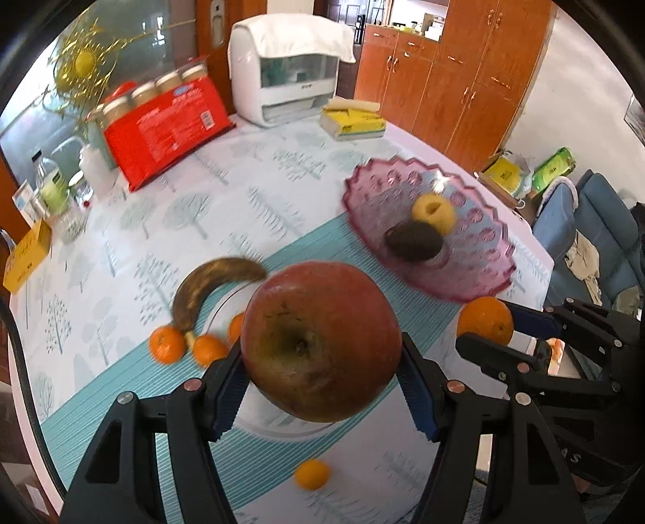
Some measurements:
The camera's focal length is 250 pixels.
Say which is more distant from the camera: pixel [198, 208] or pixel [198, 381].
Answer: pixel [198, 208]
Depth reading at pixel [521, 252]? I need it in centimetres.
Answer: 38.5 cm
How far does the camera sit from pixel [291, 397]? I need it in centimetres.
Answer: 7.4 cm
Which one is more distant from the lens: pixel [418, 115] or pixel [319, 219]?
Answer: pixel [418, 115]
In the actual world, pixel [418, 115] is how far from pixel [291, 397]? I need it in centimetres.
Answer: 212.0 cm
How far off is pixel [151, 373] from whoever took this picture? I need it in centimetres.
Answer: 22.7 cm
